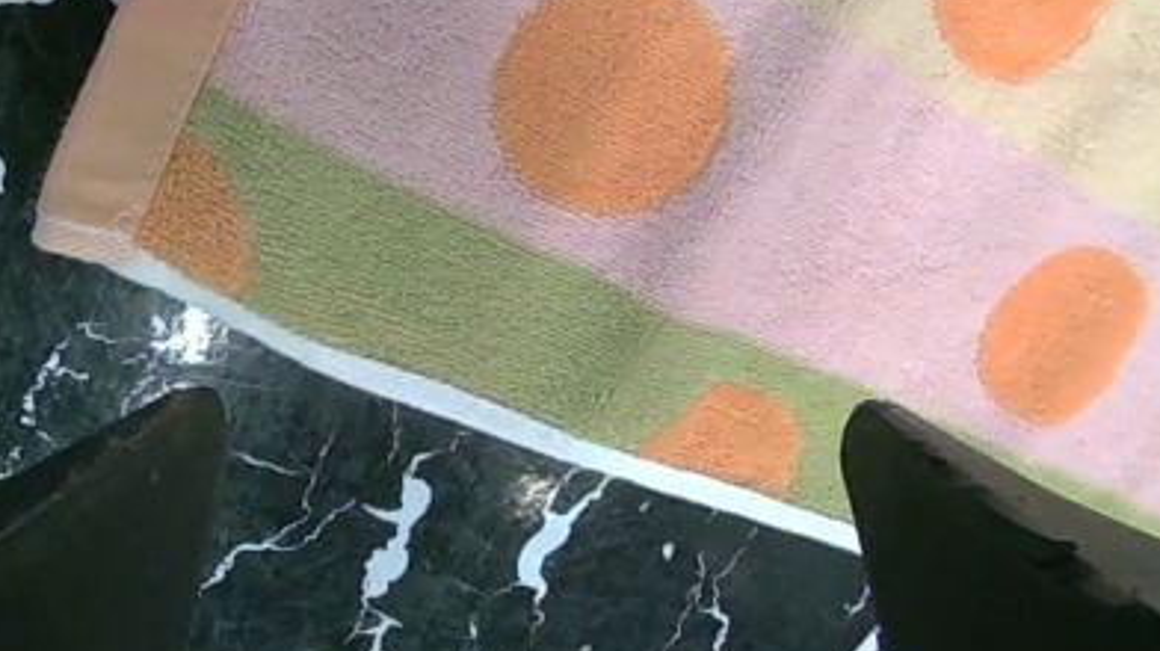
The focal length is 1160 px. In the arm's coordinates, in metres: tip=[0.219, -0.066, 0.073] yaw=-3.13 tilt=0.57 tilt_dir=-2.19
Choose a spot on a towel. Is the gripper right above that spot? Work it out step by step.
Towel: pixel (717, 1)
Where the gripper would land: (406, 241)
Error right in the image ~ 0.058 m
Error up in the image ~ 0.039 m
Image right, in the arm's axes = (cos(yaw), sin(yaw)) = (cos(-3.13), sin(-3.13)) = (-1.000, -0.012)
Image up, in the arm's axes = (-sin(yaw), cos(yaw)) = (0.012, -1.000)
Move = error right * image right + error up * image up = 0.058 * (-1.000, -0.012) + 0.039 * (0.012, -1.000) = (-0.058, -0.040) m
New position = tip + move = (0.219, -0.066) + (-0.058, -0.040) = (0.161, -0.106) m
Length of the move = sqrt((-0.058)**2 + (-0.040)**2) = 0.070 m
Lined up (within 0.02 m)? 0.070 >= 0.02, so no
